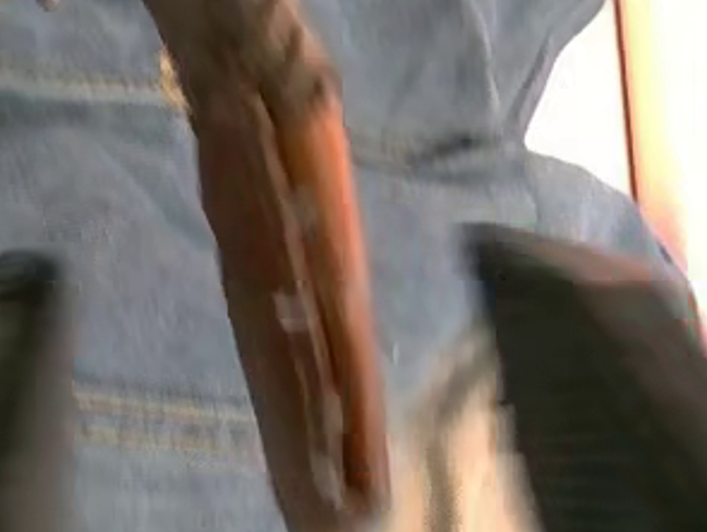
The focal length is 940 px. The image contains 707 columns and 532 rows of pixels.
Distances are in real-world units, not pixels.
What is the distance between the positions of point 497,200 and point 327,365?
0.863 feet

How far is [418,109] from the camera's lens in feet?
1.08

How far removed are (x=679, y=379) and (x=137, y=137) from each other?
15.6 cm

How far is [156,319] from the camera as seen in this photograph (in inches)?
8.14

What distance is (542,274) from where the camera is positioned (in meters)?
0.09

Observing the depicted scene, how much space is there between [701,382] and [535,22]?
0.40m

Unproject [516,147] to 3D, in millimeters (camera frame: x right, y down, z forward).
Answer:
(63, -48, 390)

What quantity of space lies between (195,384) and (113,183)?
0.05 metres

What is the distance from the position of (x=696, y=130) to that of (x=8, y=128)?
451mm

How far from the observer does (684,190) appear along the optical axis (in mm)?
543

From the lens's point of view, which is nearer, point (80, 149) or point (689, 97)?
point (80, 149)

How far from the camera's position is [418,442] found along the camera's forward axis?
303 mm

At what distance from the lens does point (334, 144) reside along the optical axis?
0.10 m

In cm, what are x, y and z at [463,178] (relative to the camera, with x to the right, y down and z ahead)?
(3.8, -3.1, 34.4)

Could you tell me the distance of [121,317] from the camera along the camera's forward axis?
198 millimetres

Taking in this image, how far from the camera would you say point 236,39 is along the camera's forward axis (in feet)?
0.31

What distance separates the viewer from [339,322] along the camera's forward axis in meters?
0.10

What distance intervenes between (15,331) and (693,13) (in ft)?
1.82

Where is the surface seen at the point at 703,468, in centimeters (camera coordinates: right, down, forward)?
(2.3, 1.4, 6.8)
